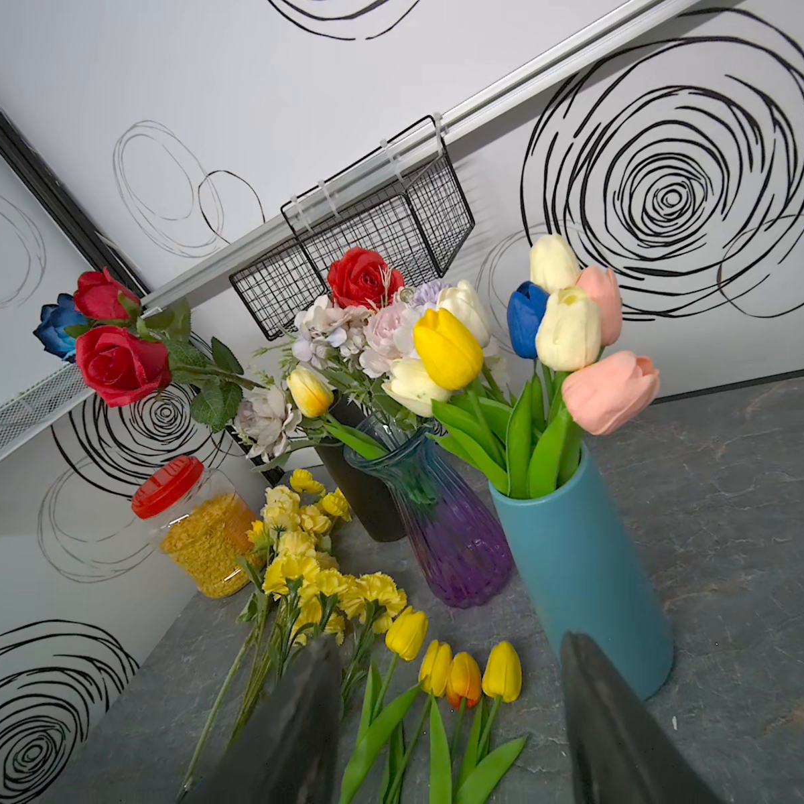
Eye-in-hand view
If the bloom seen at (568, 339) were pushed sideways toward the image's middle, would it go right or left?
left
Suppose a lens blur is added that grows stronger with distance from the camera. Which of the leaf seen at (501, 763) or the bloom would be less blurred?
the bloom
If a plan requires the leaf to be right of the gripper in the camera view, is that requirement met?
yes
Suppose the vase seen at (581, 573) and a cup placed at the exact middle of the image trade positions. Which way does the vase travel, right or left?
left
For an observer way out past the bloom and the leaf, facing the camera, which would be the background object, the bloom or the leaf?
the bloom
